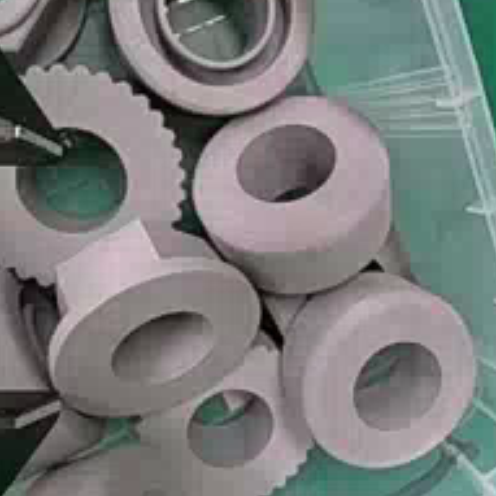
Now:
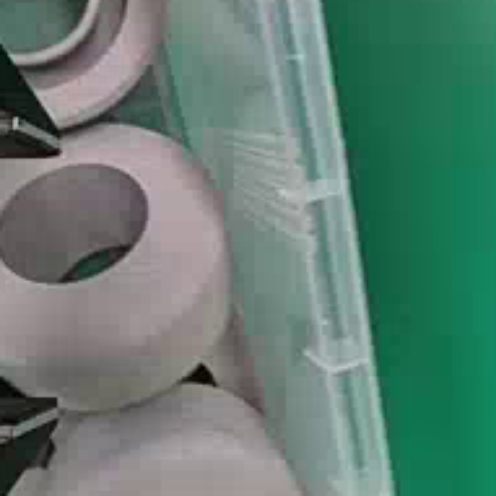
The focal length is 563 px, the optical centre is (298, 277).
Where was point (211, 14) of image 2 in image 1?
[364, 1]
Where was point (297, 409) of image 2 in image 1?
[456, 264]
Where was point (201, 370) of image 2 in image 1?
[373, 264]
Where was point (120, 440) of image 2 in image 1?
[340, 306]
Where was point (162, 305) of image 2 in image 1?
[360, 201]
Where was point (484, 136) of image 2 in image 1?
out of view
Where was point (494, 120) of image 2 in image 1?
out of view
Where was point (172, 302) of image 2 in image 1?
[366, 199]
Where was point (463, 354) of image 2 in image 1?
out of view
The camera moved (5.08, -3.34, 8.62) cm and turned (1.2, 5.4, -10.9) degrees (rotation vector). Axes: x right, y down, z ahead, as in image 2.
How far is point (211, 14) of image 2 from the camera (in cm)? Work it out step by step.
Same point in image 1: (364, 1)
Lens distortion: small
With the camera's turn undone = (364, 1) rotated by (-1.2, -5.4, 10.9) degrees = (359, 30)
Shift in x = 359 - 211 = 148 px
Pixels from centre = 359 - 298 = 61 px
Depth = (focal length * move right - pixels from centre * move ahead) / shift = (563 * 5.08 - 61 * 8.62) / 148 = (2860.04 - 525.82) / 148 = 2334.22 / 148 = 15.8 cm
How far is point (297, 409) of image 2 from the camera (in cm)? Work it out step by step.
Same point in image 1: (456, 264)
Lens distortion: small
With the camera's turn undone = (456, 264) rotated by (-1.2, -5.4, 10.9) degrees = (399, 300)
Shift in y = 300 - 409 = -109 px
Pixels from centre = 300 - 277 = 23 px
Depth = (focal length * move down - pixels from centre * move ahead) / shift = (563 * (-3.34) - 23 * 8.62) / (-109) = (-1880.42 - 198.26) / (-109) = -2078.68 / (-109) = 19.1 cm
